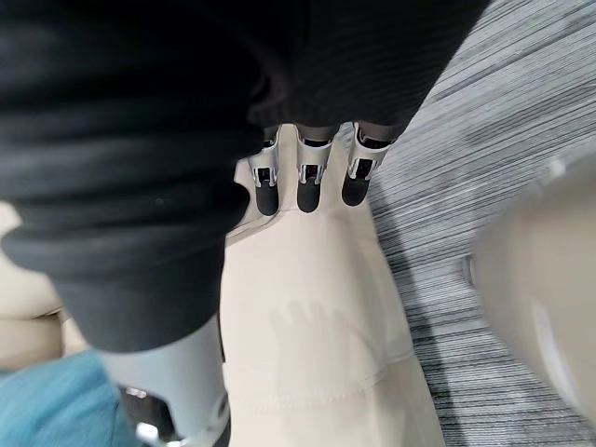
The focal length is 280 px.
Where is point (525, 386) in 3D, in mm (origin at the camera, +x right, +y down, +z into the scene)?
(382, 248, 454)

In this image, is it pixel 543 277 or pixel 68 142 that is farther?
pixel 543 277

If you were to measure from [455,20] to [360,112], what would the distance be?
1.19 inches

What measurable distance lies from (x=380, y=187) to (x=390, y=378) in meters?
0.411

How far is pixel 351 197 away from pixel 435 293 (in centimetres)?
46.0

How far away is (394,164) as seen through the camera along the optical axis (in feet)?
2.026

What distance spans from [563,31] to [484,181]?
29.3cm

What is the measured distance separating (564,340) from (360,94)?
14.5 centimetres

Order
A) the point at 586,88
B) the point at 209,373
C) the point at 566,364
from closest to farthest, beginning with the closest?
the point at 209,373, the point at 566,364, the point at 586,88

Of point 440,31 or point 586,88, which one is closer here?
point 440,31

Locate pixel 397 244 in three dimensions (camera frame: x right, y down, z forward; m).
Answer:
(0.223, 0.020, 0.592)

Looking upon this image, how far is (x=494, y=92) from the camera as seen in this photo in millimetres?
533

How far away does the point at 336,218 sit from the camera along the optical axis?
0.375 meters

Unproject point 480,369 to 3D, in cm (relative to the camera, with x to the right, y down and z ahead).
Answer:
(33.0, 23.5, 49.1)

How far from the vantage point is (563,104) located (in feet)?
1.548

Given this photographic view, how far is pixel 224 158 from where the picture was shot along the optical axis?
56 mm

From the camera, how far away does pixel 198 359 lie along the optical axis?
6.4cm

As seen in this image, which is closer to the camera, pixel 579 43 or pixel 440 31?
pixel 440 31

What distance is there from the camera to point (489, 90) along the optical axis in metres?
0.539

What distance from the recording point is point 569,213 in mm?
124

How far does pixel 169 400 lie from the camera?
0.062 m

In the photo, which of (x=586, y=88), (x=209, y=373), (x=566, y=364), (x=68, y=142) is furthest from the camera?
(x=586, y=88)
